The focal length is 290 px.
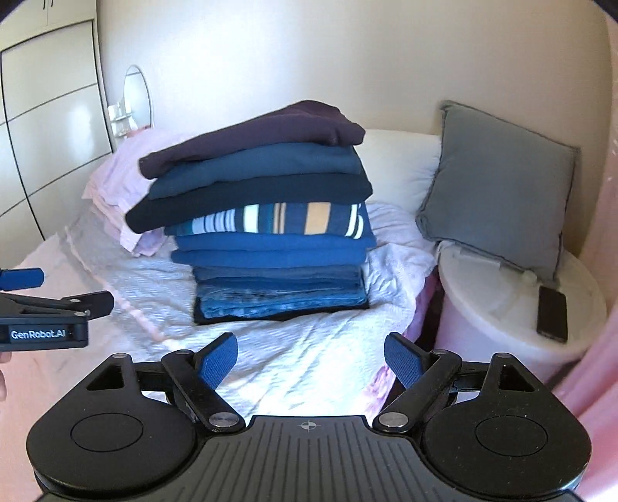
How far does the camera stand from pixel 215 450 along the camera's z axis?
0.047 metres

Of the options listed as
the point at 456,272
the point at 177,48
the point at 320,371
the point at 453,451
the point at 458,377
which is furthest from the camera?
the point at 177,48

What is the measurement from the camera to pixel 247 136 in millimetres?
336

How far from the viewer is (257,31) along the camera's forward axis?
0.758 meters

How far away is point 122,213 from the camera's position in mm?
668

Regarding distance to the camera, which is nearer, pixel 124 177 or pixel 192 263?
pixel 192 263

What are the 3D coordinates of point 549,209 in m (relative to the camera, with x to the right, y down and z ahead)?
(0.575, -0.146, 0.516)

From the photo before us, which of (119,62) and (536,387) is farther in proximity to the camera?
(119,62)

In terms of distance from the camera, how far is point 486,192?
0.585 meters

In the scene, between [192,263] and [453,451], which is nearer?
[453,451]

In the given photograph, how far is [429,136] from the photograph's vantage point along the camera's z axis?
2.106 feet

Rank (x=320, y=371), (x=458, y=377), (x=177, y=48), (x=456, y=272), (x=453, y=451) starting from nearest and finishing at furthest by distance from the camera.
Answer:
1. (x=453, y=451)
2. (x=458, y=377)
3. (x=320, y=371)
4. (x=456, y=272)
5. (x=177, y=48)

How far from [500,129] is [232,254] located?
0.685 m

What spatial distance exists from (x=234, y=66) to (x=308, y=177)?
901mm

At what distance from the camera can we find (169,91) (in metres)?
1.113

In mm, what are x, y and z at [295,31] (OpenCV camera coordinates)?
(-58, -784, 708)

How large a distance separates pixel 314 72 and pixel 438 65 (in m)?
0.397

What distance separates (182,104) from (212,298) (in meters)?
1.149

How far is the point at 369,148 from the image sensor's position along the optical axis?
66.1 cm

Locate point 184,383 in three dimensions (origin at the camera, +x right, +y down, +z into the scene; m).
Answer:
(-0.037, 0.032, 0.071)

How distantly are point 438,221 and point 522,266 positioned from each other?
0.246 m

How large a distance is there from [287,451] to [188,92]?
145.3 centimetres

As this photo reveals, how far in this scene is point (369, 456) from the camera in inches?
1.84
